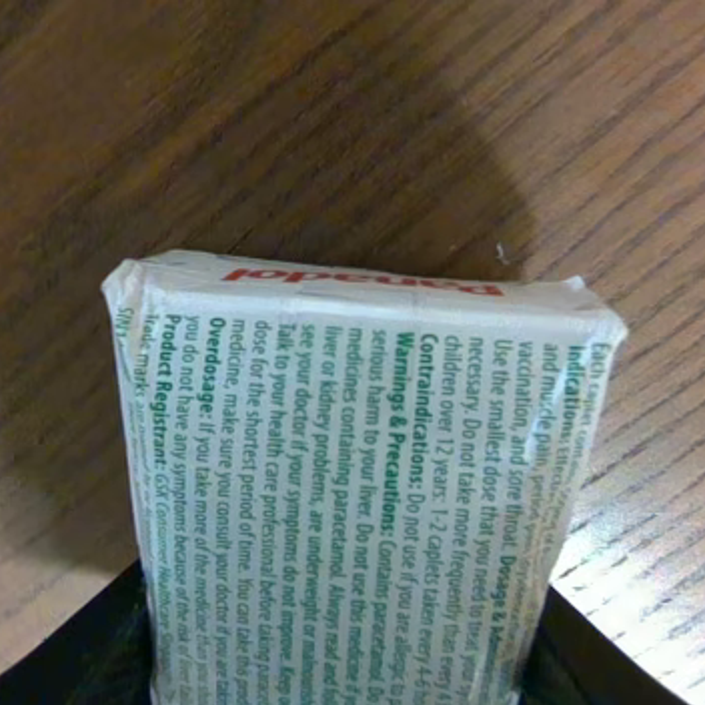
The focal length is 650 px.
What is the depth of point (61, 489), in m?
0.09
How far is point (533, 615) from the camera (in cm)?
7.2
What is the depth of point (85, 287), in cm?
8.5
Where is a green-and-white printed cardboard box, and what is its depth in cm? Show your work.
Position in the image: (365, 461)
Edges: (129, 485), (579, 485)
Size in the image = 579 - 129 = 450 px
True size ~ 4.6 cm
Depth = focal length * true size / size in the image = 650 * 4.6 / 450 = 6.6 cm
